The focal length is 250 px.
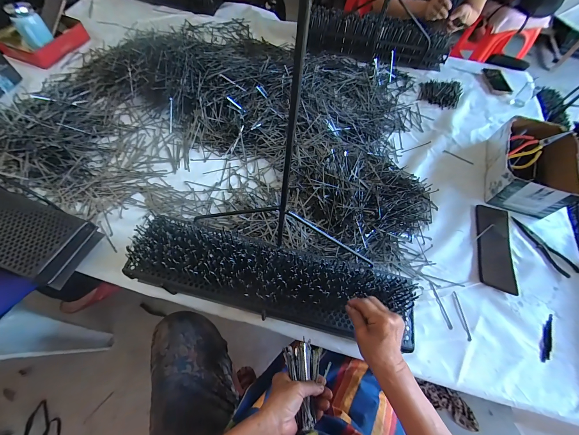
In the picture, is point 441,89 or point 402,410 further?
point 441,89

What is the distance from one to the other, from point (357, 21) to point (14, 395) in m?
1.936

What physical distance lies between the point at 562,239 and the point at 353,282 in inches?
26.59

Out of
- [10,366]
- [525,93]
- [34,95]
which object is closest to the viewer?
[34,95]

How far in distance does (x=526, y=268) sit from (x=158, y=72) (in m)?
1.216

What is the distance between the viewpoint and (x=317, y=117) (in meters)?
0.813

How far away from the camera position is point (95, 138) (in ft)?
2.533

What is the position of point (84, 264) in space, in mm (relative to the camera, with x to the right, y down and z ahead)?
(-492, 113, 592)

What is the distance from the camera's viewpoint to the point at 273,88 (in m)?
0.882

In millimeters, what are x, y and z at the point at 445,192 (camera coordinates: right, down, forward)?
(473, -77, 750)

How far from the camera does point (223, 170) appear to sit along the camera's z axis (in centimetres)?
76.5

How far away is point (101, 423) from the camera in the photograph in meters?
0.867

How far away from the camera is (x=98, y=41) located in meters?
1.026

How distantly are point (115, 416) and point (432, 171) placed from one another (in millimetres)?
1398

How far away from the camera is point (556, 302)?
24.76 inches

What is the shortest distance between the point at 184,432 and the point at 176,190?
0.553 m

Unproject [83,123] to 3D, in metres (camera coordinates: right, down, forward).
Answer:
(-0.660, -0.301, 0.788)

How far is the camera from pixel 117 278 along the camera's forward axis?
0.608 metres

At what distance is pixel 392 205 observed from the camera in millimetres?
639

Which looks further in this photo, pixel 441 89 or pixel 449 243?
pixel 441 89

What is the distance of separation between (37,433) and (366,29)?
1.934 metres

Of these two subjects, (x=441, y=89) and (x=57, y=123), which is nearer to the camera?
(x=57, y=123)

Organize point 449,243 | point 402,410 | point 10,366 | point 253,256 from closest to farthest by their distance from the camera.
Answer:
point 402,410, point 253,256, point 449,243, point 10,366
